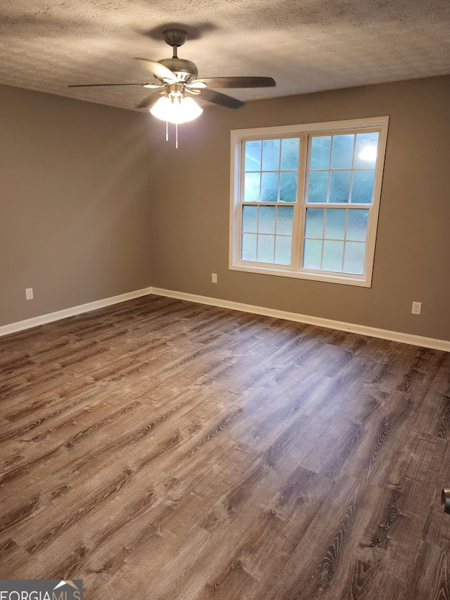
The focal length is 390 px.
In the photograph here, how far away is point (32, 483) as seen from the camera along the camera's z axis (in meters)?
2.07

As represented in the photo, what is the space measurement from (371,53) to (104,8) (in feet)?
6.32

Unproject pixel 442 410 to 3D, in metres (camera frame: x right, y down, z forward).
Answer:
(1.54, 0.78, 2.82)

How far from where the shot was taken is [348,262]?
4392 millimetres

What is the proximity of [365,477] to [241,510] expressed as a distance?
728mm

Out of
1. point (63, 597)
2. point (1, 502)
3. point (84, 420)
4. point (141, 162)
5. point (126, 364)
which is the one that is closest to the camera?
point (63, 597)

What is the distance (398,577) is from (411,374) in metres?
2.05

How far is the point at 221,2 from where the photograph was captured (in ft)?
6.96

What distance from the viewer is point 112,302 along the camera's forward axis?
17.5ft

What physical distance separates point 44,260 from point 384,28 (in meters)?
3.84

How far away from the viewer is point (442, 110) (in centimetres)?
352

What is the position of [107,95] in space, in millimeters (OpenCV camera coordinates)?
(-1252, -2188, 4195)

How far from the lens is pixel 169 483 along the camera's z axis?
208cm

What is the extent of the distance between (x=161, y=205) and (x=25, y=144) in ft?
6.14

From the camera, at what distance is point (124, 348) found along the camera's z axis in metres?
3.84

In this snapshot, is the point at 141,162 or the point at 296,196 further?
the point at 141,162

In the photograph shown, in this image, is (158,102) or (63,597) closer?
(63,597)

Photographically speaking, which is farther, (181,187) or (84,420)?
(181,187)

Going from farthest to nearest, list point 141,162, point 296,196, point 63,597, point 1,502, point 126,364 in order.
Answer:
point 141,162 → point 296,196 → point 126,364 → point 1,502 → point 63,597

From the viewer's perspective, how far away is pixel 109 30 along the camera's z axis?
252 cm

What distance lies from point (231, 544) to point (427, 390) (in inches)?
82.6

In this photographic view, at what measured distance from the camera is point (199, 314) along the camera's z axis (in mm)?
4902

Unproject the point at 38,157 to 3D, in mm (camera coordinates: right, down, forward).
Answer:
(-1996, -1521, 4201)
